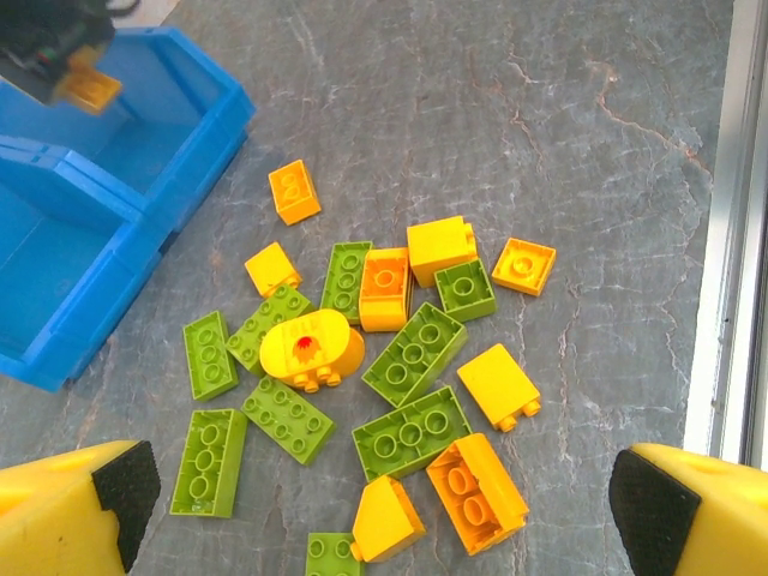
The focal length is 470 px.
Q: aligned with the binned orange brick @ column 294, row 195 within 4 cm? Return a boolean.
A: False
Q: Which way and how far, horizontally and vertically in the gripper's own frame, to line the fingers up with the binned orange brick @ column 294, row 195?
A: Left by 7.6 cm and down by 2.9 cm
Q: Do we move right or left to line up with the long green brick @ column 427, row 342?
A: Right
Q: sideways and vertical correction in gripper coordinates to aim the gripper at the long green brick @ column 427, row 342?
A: Right by 2.6 cm and down by 8.2 cm
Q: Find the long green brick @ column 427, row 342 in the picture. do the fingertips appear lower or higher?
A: Lower
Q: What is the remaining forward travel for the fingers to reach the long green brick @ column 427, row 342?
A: 17.6 cm
